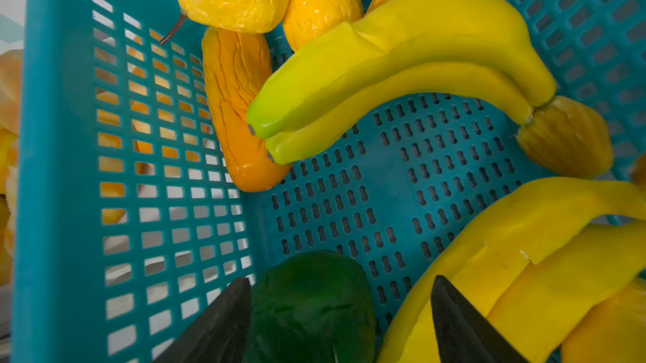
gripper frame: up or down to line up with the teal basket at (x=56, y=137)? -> Up
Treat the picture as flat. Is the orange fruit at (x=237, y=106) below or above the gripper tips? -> Above
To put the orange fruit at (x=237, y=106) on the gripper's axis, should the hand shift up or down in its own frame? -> Up
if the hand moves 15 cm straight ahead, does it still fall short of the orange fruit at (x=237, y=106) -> No
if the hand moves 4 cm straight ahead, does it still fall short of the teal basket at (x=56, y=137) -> No
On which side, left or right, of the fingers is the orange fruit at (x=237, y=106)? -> Left
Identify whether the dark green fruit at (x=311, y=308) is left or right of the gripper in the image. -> Left
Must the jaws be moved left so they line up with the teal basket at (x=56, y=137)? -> Yes
